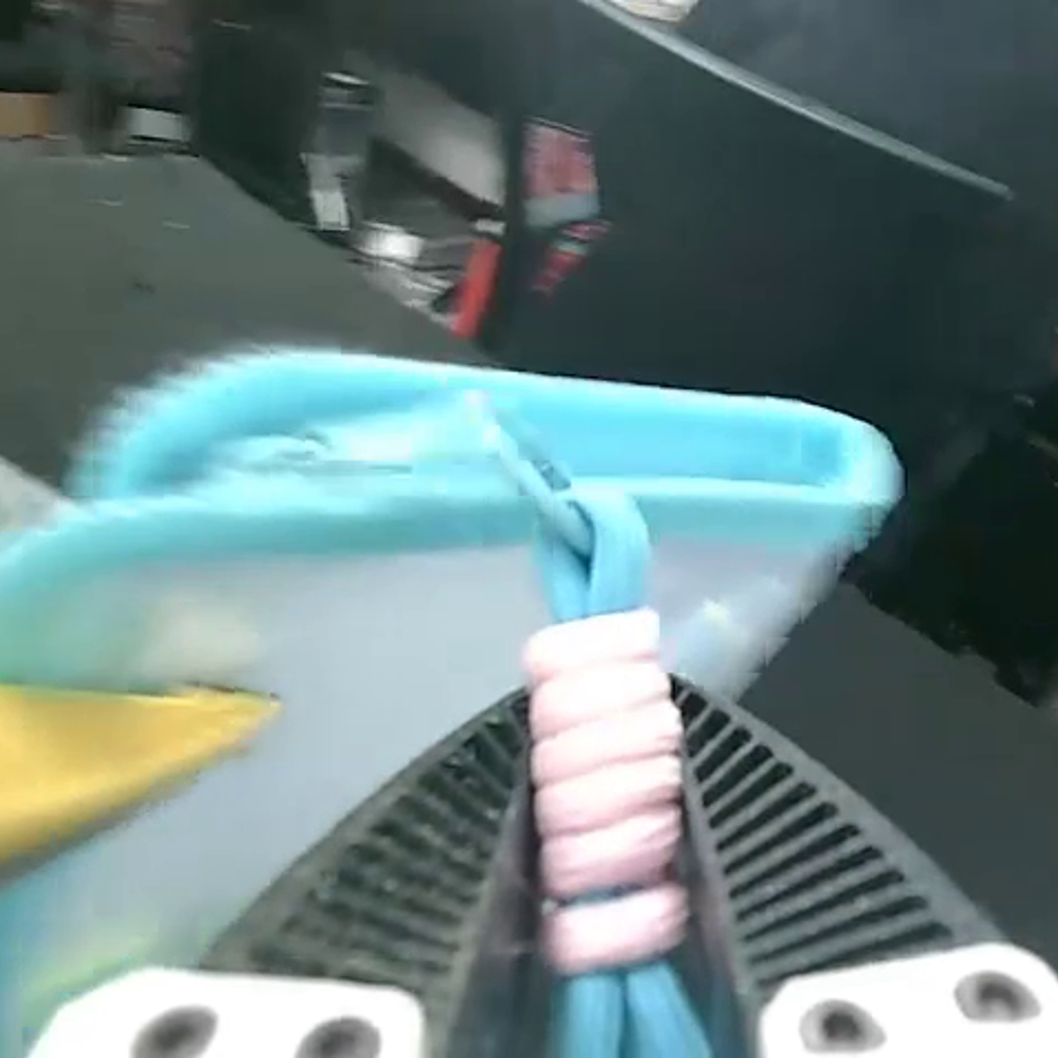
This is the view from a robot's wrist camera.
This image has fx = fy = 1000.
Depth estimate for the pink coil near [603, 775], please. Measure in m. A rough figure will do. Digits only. 0.11
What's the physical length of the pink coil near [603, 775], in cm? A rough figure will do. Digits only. 4
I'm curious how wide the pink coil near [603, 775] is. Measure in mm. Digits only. 16
